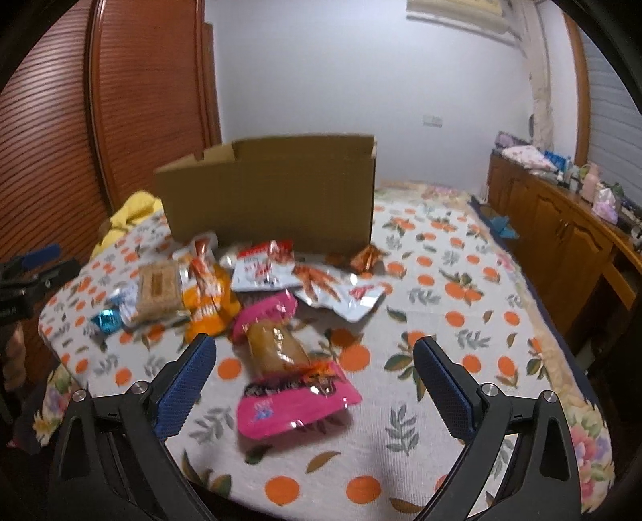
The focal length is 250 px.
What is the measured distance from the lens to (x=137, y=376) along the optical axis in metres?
0.165

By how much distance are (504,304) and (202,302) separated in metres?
0.319

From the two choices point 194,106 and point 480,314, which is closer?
point 480,314

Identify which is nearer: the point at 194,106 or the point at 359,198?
the point at 359,198

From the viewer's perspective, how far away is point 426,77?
143.8 cm

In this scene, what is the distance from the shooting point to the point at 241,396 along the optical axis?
0.527 ft

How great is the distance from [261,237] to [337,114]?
6.523 ft

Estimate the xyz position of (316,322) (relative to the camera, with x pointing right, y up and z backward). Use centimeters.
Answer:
(0.2, -5.2, -22.0)

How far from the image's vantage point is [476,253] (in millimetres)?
298

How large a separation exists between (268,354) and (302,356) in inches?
0.92

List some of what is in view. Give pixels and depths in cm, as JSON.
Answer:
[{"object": "small orange-brown wrapper", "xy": [367, 257], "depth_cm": 27.4}, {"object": "pink-wrapped bun", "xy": [281, 361], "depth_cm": 15.4}, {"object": "silver pouch", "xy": [345, 297], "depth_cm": 21.7}]

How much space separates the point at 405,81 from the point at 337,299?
7.053ft

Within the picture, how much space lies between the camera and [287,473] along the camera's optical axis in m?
0.113

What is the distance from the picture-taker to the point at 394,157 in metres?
1.946

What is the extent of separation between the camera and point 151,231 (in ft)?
1.359

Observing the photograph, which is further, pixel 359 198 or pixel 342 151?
pixel 342 151

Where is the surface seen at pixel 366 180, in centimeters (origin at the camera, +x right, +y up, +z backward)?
(5.4, 8.8, -24.0)

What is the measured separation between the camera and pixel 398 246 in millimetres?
320
